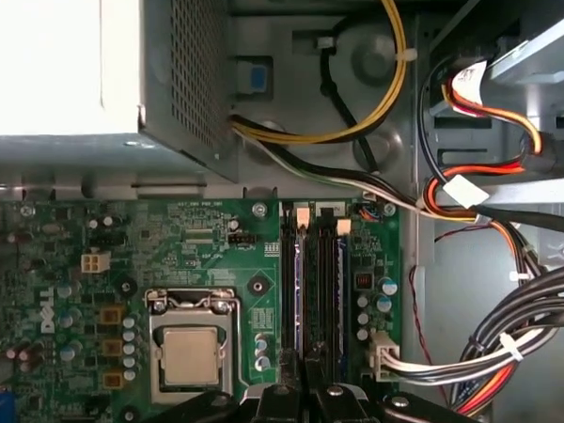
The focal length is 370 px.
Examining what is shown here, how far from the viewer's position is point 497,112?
14.3cm

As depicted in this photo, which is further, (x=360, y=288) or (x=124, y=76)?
(x=360, y=288)

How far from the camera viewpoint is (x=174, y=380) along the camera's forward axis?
8.03 inches

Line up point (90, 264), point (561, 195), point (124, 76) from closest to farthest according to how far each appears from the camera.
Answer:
point (124, 76) < point (561, 195) < point (90, 264)

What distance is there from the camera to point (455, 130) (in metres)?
0.213

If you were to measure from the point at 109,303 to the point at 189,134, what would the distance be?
0.145 metres

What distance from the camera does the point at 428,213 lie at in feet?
0.647

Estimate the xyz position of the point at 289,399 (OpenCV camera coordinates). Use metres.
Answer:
(0.002, 0.054, 0.105)

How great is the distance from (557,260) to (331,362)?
11.3cm

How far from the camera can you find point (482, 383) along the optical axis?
16.1cm

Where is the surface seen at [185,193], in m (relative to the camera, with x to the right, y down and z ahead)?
(-0.055, -0.010, 0.213)

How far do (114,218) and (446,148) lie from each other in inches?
7.55

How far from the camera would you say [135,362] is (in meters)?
0.205

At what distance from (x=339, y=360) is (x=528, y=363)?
0.132 metres

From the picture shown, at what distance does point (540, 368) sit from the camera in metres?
0.232

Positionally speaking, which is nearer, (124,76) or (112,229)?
(124,76)

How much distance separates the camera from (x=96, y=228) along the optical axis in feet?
0.679

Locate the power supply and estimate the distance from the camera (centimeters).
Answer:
[54, 64], 6.7 centimeters
